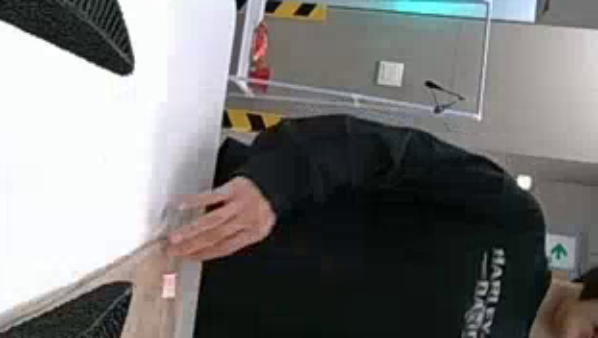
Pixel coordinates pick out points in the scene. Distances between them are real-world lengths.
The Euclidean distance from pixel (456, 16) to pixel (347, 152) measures 6.2 feet.
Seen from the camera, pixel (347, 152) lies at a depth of 2.0 feet.
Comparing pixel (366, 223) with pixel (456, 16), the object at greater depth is pixel (456, 16).
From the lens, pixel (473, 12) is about 7.2 feet away.
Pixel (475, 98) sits 6.9 feet from the camera.
